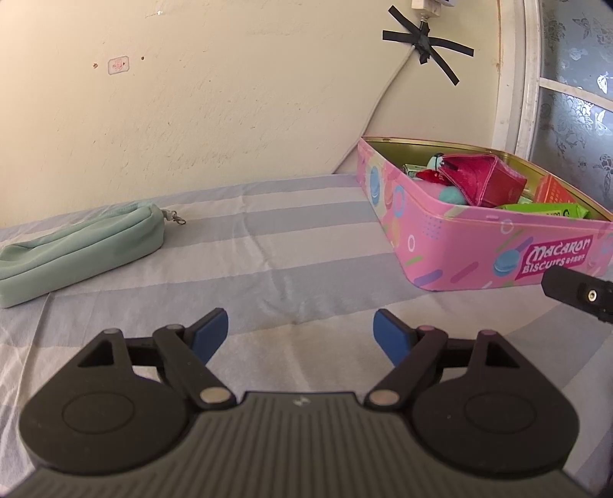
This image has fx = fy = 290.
[INFO] farther item, the green packet @ (543, 211) vs the red wallet @ (487, 179): The red wallet
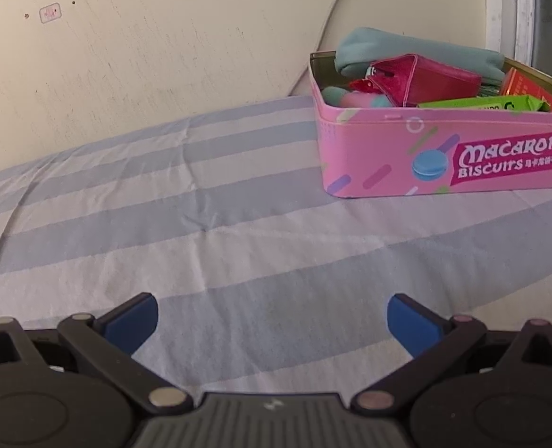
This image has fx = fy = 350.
[INFO] farther item, pixel (52, 283) vs pixel (466, 418): Pixel (52, 283)
